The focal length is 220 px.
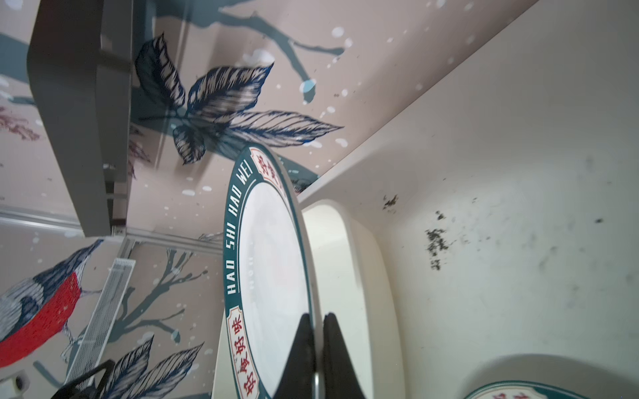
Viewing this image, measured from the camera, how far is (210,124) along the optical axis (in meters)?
0.431

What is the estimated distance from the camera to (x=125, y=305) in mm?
732

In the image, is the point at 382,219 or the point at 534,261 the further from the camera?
the point at 382,219

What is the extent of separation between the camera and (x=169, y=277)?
831 mm

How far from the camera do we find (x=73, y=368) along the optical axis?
60.1 centimetres

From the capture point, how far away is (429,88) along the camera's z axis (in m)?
0.360

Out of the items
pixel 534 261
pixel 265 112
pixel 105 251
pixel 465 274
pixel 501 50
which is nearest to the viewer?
pixel 534 261

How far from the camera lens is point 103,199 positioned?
31.7cm

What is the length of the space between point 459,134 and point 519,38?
0.371 ft

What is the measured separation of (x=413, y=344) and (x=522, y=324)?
107 mm

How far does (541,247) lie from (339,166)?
0.337 m

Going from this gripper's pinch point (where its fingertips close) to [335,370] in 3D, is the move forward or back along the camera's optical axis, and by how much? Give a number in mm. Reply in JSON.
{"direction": "back", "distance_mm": 30}

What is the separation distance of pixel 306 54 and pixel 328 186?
0.811 feet

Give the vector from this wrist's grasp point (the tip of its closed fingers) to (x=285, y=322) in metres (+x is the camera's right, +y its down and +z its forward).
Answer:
(-0.020, 0.025, 0.050)

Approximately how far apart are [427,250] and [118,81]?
0.359 m

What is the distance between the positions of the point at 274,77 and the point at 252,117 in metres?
0.092

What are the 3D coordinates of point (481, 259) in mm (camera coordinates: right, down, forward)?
(169, 62, 232)

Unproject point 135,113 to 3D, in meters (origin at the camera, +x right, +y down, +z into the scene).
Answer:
(-0.333, -0.142, 0.408)

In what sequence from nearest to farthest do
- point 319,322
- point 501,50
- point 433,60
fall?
point 319,322 < point 501,50 < point 433,60

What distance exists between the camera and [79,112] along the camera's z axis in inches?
7.50

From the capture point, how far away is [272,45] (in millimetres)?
312

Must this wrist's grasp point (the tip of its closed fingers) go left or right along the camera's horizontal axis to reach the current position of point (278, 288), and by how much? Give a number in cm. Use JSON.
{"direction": "left", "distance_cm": 2.6}

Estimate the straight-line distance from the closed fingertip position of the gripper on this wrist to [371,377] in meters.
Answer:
0.149

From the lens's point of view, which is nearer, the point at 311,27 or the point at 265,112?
the point at 311,27

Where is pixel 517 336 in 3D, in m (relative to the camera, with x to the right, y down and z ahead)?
(0.174, 0.116, 0.196)

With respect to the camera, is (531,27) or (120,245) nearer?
(531,27)

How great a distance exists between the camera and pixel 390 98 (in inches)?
14.84
